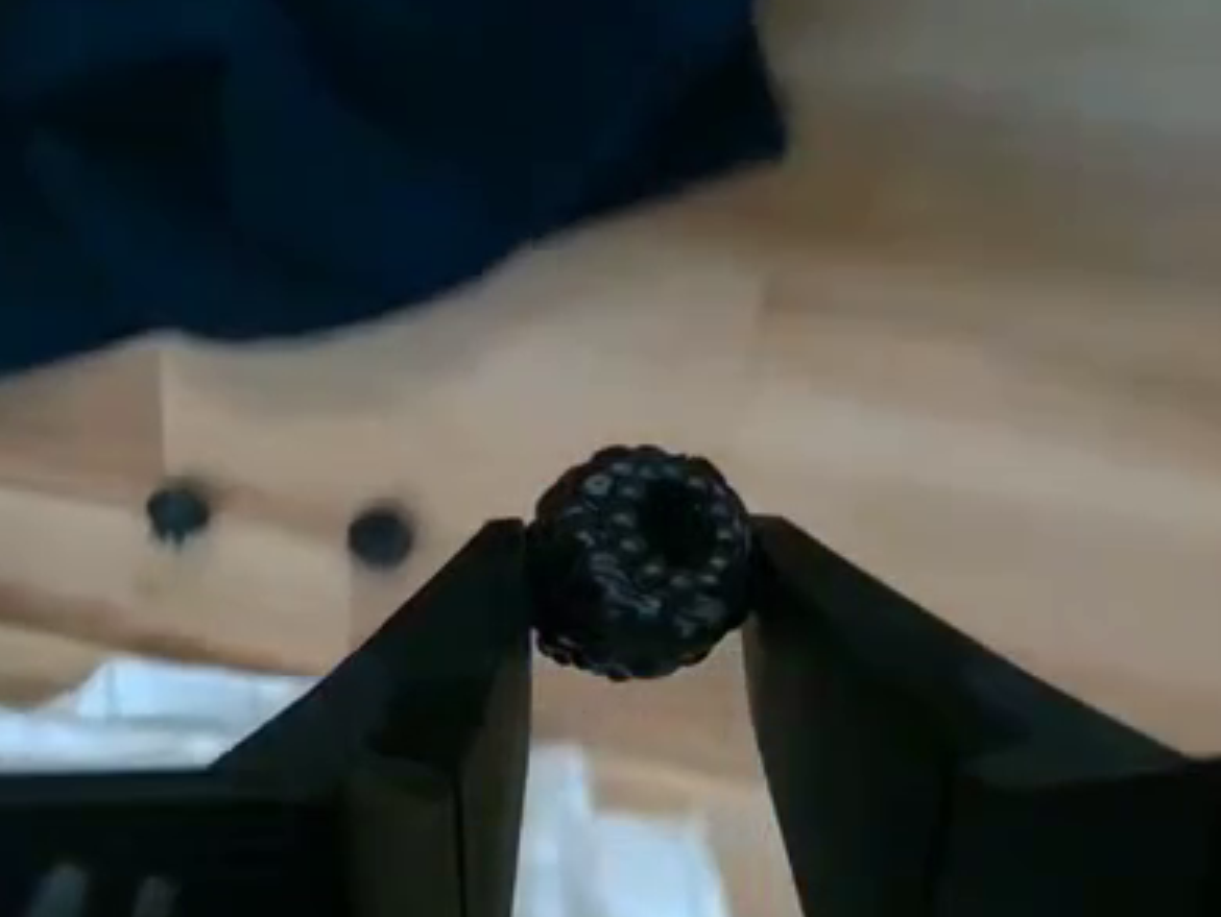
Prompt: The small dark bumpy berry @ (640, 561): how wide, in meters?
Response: 0.021

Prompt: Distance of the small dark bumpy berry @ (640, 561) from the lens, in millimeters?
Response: 94

